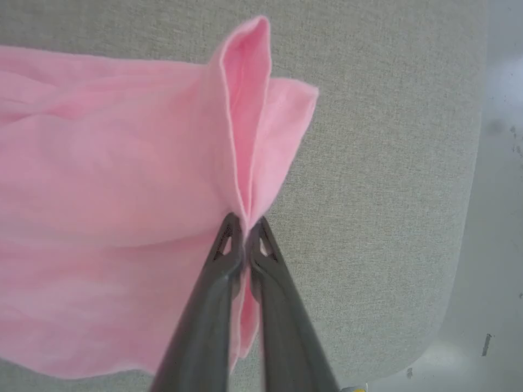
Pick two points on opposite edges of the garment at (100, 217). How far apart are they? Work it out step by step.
Real size ≈ 17.4 cm
Opposite edges: (91, 56), (110, 372)
Size in the image = √((110 - 91)² + (372 - 56)²) = 317 px
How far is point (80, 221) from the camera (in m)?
0.135
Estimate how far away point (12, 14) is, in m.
0.131
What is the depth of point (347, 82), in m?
0.189
